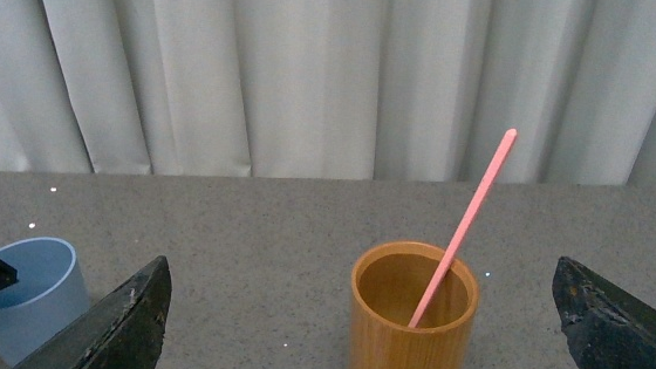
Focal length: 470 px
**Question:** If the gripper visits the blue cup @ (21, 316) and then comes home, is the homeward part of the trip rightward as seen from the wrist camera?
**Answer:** yes

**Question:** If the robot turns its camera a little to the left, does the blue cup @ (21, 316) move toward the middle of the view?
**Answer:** yes

